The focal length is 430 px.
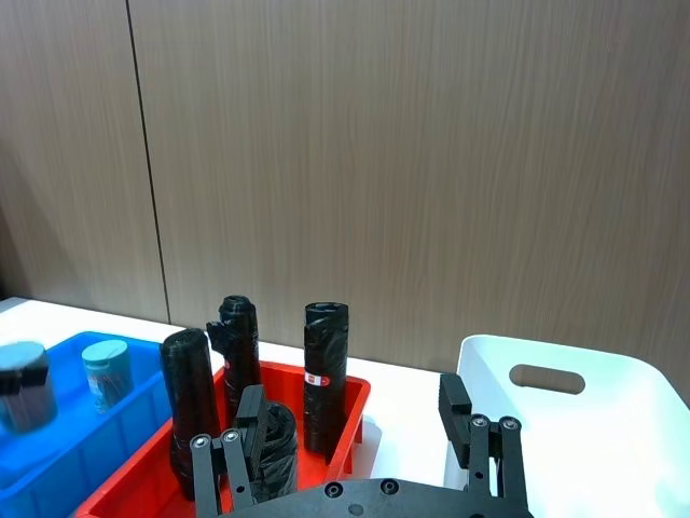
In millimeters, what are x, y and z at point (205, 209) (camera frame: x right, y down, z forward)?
(-217, -78, 670)

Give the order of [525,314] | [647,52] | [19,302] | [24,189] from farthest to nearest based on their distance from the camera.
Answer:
1. [19,302]
2. [24,189]
3. [525,314]
4. [647,52]

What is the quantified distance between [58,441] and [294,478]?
35.7 cm

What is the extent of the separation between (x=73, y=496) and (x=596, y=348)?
0.616 metres

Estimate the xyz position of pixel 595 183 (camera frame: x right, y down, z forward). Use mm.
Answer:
(299, -89, 500)

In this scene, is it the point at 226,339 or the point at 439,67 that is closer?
the point at 226,339

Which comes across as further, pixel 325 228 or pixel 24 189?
pixel 24 189

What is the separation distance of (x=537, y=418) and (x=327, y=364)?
0.264 metres

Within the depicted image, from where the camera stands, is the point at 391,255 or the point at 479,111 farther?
the point at 391,255

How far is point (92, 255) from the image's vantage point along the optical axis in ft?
2.522

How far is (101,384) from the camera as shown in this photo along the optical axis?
0.500 meters

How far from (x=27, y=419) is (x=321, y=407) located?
28.2 cm

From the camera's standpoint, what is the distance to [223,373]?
19.21 inches

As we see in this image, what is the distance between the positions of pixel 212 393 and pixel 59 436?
239 mm

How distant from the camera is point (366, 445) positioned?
488mm

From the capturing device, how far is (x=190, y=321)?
29.36 inches

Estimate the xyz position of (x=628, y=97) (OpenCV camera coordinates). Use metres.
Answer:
(0.315, -0.179, 0.465)

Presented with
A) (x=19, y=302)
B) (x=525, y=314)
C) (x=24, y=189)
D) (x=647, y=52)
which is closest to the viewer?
(x=647, y=52)

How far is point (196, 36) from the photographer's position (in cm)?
59.1

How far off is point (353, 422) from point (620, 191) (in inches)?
15.91

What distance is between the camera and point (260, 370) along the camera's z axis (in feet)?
1.610

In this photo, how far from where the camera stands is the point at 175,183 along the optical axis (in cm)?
67.2

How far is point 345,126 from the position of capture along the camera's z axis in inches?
22.31
